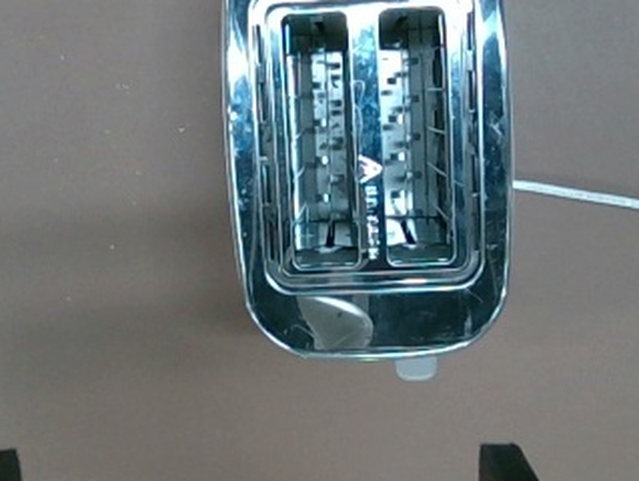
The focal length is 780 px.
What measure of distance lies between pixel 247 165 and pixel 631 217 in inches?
12.97

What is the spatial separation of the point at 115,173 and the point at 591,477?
45.3 centimetres

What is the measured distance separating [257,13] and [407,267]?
0.530ft

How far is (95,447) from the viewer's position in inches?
25.86

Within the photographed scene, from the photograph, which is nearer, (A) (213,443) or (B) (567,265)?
(B) (567,265)

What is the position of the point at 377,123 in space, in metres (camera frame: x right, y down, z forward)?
(0.031, -0.064, 0.416)

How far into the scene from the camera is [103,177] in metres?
0.612

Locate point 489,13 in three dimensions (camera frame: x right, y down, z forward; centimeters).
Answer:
(9.0, -12.0, 40.2)

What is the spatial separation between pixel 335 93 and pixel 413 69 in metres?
0.053

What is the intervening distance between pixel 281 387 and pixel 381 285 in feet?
0.775

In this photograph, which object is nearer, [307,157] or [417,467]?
[307,157]

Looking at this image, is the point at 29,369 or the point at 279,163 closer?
the point at 279,163

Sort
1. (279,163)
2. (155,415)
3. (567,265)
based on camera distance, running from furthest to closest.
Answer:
(155,415)
(567,265)
(279,163)

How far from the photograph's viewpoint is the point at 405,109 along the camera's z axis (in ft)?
1.526

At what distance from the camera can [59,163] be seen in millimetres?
612

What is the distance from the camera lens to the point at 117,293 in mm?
630

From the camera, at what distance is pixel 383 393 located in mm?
636

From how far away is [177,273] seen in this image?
2.050 ft

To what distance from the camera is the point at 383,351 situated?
1.461ft

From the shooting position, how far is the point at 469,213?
16.89 inches

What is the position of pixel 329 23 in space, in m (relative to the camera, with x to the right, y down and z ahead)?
(0.005, -0.119, 0.416)

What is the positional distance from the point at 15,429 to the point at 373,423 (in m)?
0.300

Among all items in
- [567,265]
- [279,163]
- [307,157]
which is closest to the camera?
[279,163]
